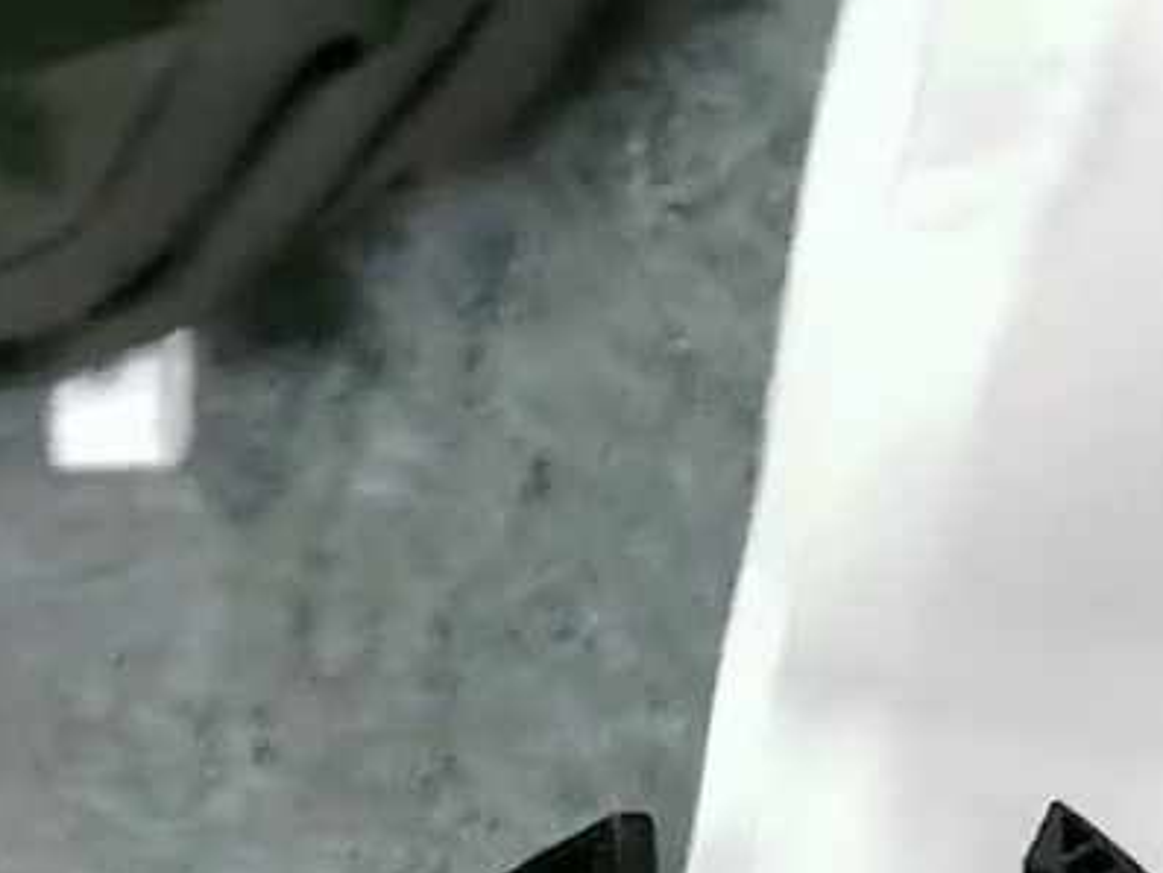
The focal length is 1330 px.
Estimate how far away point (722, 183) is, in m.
0.139
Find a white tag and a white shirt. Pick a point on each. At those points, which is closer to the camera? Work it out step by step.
White tag: at (118, 408), depth: about 12.7 cm
White shirt: at (1149, 478), depth: about 15.2 cm
Compare the depths: 12.7 < 15.2
Answer: white tag
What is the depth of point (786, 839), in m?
0.173
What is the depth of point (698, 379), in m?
0.148
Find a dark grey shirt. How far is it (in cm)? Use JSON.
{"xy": [127, 112], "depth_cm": 10.7}
